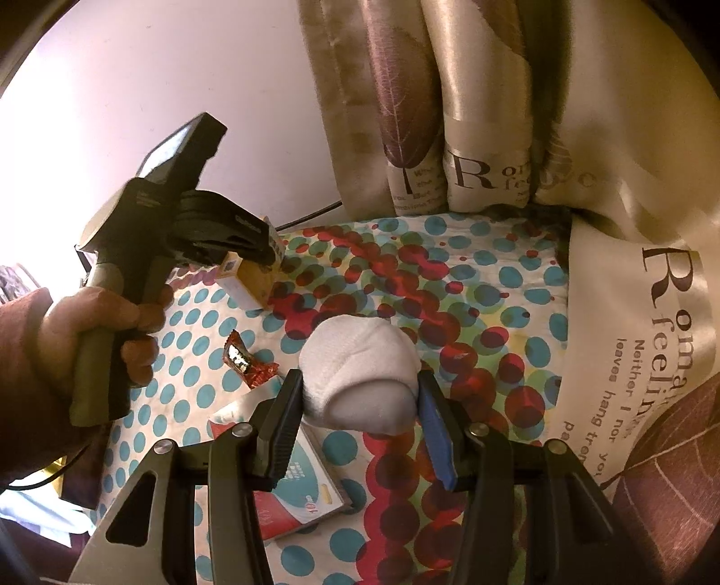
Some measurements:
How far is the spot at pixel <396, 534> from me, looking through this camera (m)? around 0.124m
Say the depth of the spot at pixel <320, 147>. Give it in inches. around 10.5in
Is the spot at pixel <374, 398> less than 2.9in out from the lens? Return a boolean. false
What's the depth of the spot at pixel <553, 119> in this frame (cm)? around 12.7cm
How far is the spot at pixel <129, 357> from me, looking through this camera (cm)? around 11.4cm
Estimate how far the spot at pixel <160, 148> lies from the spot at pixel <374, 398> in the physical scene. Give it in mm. around 205mm
